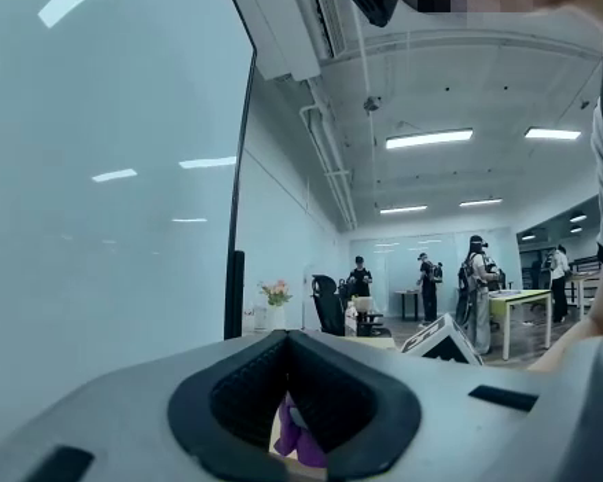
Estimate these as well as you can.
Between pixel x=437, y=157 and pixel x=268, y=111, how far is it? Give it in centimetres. 387.6 centimetres
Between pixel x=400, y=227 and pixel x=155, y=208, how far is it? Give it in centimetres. 521.9 centimetres
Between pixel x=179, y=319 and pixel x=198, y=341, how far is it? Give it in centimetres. 5.1 centimetres
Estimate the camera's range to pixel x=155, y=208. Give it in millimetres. 194 millimetres
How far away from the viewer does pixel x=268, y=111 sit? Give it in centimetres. 203.8 centimetres
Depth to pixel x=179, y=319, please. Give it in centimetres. 22.5 centimetres
